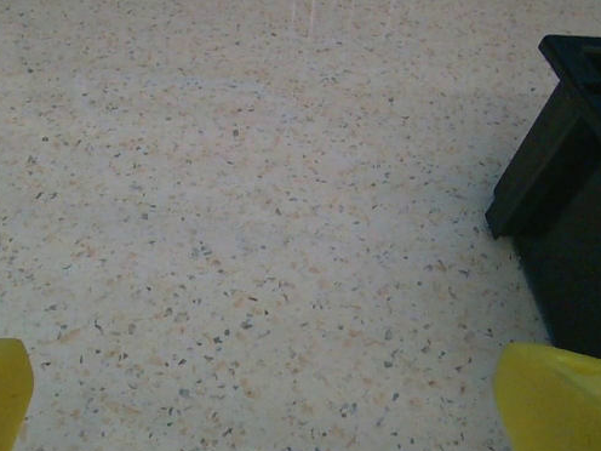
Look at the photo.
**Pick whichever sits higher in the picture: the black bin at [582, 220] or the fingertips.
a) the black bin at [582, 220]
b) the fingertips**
a

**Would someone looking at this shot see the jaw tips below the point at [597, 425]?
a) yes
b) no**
b

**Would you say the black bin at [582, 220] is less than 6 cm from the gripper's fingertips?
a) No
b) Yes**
a

